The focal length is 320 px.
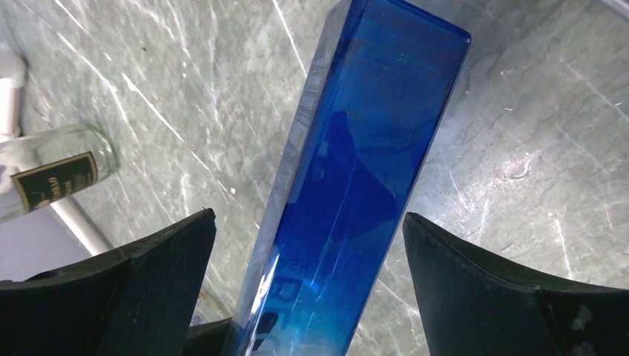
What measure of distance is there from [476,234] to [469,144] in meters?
0.068

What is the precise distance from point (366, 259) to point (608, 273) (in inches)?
6.26

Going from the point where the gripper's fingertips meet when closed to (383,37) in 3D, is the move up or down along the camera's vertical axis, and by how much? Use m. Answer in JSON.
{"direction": "up", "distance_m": 0.076}

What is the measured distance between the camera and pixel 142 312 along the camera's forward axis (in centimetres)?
8.9

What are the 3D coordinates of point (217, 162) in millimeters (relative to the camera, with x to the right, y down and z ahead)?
(-106, -15, 333)

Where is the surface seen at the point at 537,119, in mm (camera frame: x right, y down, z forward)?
(123, -32, 180)

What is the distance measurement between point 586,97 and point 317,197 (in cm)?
15.0

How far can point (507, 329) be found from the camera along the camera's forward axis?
6.5 centimetres

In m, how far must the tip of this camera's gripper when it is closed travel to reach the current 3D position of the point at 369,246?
0.036

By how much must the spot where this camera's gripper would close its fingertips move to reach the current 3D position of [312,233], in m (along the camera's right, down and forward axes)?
(0.002, 0.008, 0.004)

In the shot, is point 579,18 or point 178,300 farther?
point 579,18

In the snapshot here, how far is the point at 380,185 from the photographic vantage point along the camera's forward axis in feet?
0.497

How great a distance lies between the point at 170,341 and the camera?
0.105 metres

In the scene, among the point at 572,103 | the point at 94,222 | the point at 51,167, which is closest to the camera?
the point at 572,103

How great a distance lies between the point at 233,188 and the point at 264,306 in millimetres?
196

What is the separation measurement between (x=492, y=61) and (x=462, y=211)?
10.0cm

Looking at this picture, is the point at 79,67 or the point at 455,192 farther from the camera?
the point at 79,67

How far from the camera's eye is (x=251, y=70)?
26.2 cm

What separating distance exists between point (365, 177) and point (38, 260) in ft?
2.567

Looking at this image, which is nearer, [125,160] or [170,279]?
[170,279]

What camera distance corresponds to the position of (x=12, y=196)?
0.338 meters

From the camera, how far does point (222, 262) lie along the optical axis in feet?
1.359

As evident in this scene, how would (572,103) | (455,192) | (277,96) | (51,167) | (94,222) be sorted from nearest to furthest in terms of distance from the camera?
(572,103)
(455,192)
(277,96)
(51,167)
(94,222)

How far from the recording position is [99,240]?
571 mm

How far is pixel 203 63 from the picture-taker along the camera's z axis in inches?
11.16

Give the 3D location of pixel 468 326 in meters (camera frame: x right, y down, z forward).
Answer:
(0.038, 0.039, 0.082)

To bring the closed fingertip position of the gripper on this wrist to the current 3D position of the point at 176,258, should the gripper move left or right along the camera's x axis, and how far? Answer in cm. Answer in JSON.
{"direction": "left", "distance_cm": 4.4}
